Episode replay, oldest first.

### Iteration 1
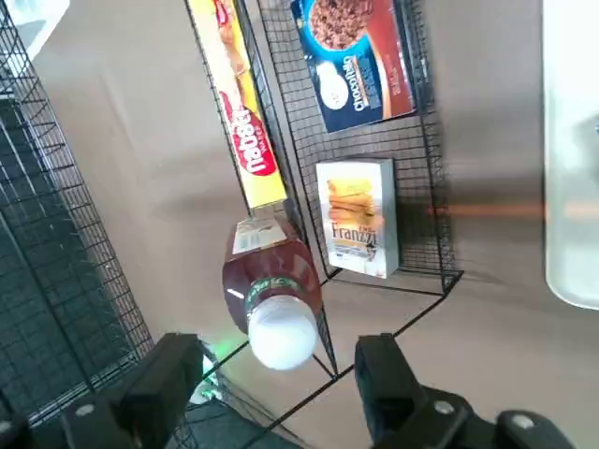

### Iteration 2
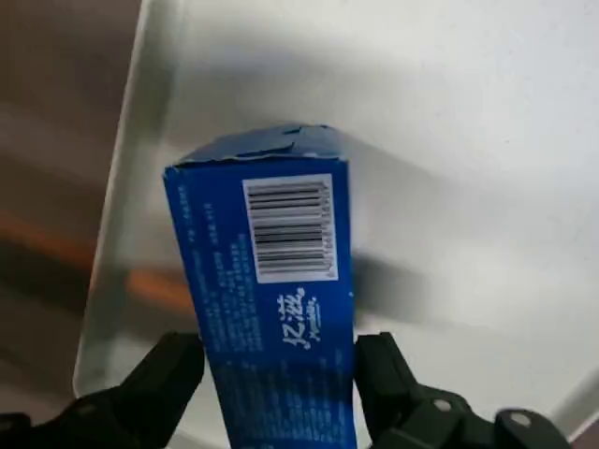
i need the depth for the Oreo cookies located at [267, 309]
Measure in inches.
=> That's 4.7 in.
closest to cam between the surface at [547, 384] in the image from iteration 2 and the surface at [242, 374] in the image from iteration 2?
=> That would be the surface at [242, 374] in the image from iteration 2.
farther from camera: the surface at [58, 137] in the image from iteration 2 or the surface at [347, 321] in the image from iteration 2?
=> The surface at [58, 137] in the image from iteration 2 is the more distant one.
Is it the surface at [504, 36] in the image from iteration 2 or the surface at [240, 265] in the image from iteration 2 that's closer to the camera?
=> It looks like the surface at [240, 265] in the image from iteration 2 is nearer.
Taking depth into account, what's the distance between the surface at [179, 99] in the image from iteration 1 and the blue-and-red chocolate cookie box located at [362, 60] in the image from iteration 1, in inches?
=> Approximately 18.0 in.
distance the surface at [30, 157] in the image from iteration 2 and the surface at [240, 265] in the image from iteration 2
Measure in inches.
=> The distance is about 5.3 in.
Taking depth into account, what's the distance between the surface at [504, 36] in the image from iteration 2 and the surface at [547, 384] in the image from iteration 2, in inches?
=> The distance is about 6.9 in.
